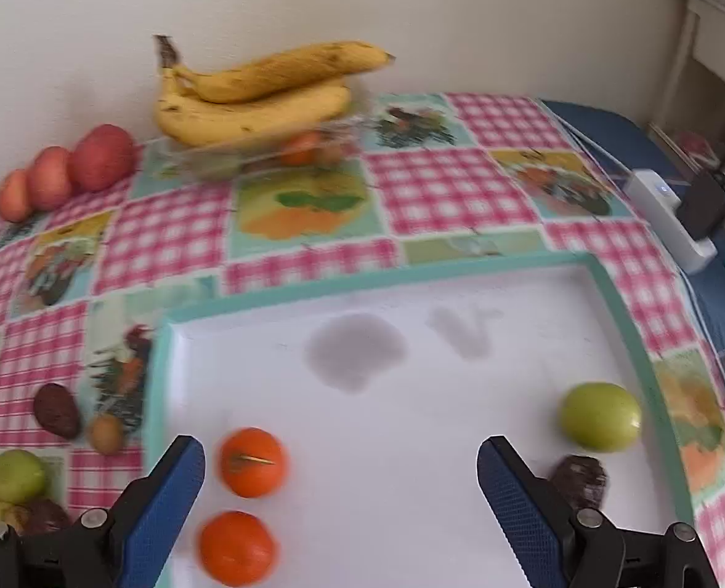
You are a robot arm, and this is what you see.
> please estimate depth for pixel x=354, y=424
approximately 0.193 metres
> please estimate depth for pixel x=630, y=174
approximately 0.328 metres
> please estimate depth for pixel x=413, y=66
approximately 0.391 metres
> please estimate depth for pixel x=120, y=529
approximately 0.056 metres
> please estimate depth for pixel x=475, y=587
approximately 0.140 metres
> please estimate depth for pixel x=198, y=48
approximately 0.328 metres
